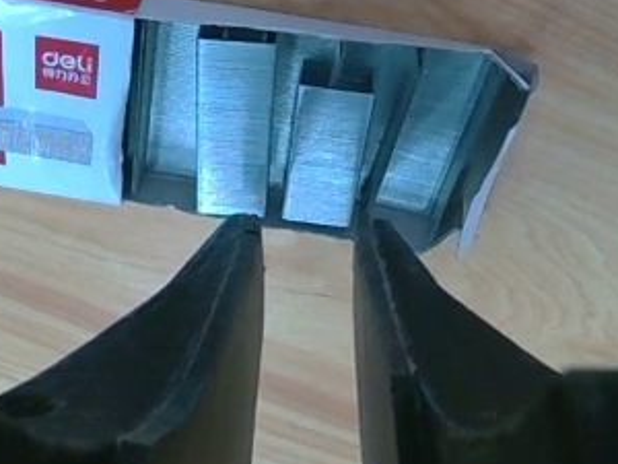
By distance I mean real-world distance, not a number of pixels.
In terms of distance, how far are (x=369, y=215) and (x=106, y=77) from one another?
52mm

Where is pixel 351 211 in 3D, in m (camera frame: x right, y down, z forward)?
(0.007, -0.004, 0.158)

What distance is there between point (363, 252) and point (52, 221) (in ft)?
0.26

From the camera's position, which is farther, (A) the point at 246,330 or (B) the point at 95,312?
(B) the point at 95,312

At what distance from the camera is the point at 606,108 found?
0.493 feet

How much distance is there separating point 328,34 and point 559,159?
1.96 inches

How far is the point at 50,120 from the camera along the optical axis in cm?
14.4

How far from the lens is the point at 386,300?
0.333 ft

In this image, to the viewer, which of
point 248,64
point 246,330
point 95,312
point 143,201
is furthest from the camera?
point 95,312

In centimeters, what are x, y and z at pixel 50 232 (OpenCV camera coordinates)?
(-5.2, 0.0, 17.7)

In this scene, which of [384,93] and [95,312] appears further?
[95,312]

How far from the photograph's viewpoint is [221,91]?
141 mm

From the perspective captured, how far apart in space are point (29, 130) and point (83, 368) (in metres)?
0.07

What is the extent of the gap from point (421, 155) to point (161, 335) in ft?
0.24

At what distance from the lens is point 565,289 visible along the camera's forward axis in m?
0.18

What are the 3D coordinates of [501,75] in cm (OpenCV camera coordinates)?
(3.1, -2.6, 14.2)

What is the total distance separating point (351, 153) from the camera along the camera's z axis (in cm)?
14.9

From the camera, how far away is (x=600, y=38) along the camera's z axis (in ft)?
0.46

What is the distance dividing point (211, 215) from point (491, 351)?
81 mm

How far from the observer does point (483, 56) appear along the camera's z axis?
14.2 centimetres

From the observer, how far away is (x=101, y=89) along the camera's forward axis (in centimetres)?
14.0

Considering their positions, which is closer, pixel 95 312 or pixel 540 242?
pixel 540 242

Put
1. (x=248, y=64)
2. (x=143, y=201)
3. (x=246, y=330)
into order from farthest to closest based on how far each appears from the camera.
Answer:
(x=143, y=201) > (x=248, y=64) > (x=246, y=330)
